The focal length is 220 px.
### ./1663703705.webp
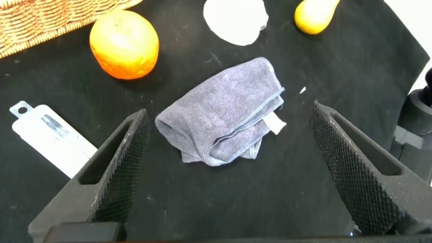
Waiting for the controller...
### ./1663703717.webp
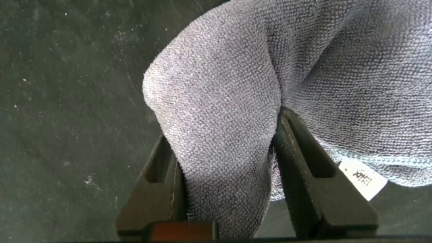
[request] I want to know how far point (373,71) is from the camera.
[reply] 9.4cm
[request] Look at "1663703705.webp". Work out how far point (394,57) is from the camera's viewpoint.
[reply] 53.3cm
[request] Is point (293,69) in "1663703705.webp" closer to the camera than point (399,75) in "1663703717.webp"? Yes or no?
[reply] no
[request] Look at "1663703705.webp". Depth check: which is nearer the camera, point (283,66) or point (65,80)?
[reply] point (65,80)
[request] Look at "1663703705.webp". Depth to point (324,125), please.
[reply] 10.6cm
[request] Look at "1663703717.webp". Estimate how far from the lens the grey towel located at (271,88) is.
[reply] 8.6cm
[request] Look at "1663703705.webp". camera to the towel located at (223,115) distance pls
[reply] 27.8cm
